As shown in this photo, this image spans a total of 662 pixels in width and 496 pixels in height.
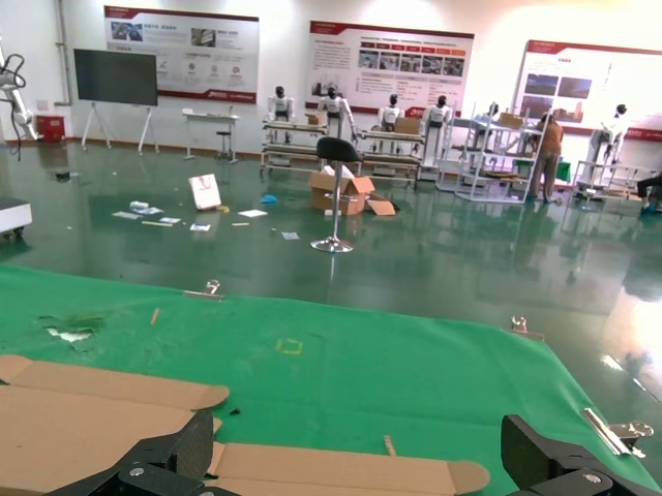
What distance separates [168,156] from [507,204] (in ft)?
16.413

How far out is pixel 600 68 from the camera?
494.2cm

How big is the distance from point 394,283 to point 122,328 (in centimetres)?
240.4

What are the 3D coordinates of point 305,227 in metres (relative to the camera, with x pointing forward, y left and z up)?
(3.921, 0.265, 0.221)

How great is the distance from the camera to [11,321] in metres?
0.623

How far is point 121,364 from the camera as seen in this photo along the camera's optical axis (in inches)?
21.66

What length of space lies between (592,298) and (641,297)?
40.6 cm

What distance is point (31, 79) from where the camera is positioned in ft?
18.798

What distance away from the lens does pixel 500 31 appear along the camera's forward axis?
5.075 meters

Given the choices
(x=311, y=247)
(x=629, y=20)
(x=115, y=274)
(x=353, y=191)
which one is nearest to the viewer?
(x=115, y=274)

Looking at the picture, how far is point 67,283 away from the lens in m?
0.765

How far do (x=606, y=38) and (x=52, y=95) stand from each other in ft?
24.702

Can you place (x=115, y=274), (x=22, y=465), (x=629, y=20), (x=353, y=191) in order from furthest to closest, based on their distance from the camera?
(x=629, y=20) → (x=353, y=191) → (x=115, y=274) → (x=22, y=465)

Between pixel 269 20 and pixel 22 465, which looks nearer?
pixel 22 465

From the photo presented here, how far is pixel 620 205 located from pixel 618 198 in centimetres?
31.2

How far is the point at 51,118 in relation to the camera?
5967 mm

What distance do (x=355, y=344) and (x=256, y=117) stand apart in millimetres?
5820

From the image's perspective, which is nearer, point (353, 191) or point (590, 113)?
point (353, 191)

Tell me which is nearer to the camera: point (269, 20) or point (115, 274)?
point (115, 274)

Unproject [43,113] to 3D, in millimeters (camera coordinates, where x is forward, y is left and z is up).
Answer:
(5874, 4241, 2020)

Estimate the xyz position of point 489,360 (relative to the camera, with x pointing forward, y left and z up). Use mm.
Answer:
(642, -249, -174)

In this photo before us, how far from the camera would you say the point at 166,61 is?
572.3 cm

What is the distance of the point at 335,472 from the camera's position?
40.8 centimetres
